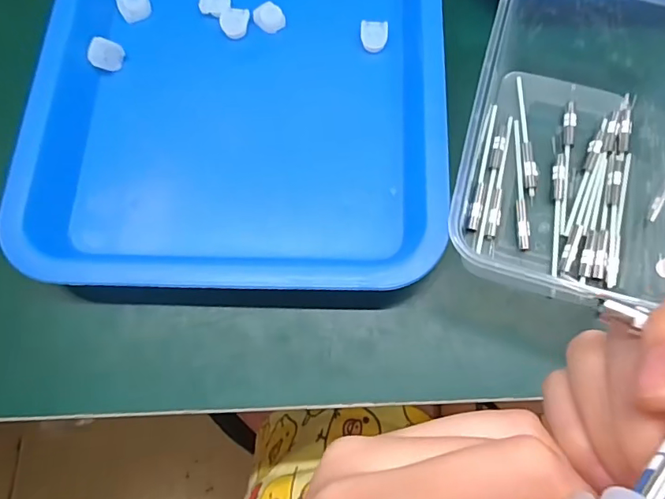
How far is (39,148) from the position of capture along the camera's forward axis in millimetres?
273

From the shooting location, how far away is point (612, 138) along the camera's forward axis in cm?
28.0

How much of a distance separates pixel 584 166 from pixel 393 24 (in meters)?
0.148

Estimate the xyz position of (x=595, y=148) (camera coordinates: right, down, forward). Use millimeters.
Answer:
(153, -59, 278)

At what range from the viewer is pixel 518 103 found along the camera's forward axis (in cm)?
29.2

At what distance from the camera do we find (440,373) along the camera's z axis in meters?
0.251

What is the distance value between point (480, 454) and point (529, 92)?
25.2 centimetres

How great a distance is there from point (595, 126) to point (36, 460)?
107.5cm

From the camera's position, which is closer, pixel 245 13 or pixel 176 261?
pixel 176 261

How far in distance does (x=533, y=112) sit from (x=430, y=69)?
70mm

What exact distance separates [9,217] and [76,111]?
7.6 centimetres

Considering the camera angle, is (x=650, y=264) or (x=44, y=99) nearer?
(x=650, y=264)

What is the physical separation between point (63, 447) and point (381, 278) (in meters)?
0.988

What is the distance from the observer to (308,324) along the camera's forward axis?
26.1 cm

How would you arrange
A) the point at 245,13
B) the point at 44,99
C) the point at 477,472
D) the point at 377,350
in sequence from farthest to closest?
the point at 245,13
the point at 44,99
the point at 377,350
the point at 477,472

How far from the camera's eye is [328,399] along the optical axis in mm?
249

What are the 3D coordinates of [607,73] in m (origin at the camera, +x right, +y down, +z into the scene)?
(0.177, -0.112, 0.306)

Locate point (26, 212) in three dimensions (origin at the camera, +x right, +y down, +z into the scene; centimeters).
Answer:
(-15.1, -1.8, 25.9)

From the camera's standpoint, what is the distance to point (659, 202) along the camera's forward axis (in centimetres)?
26.5

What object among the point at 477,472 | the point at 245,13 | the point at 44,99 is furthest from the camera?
the point at 245,13

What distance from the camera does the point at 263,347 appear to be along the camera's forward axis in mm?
257

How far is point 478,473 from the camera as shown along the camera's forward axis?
10.1 centimetres
